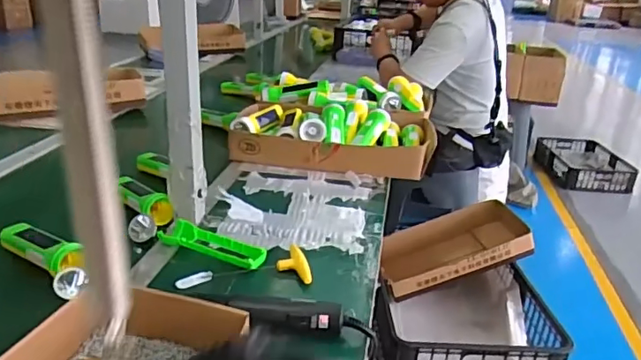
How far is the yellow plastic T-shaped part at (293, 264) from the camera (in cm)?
75.6
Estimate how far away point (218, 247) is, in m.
0.782
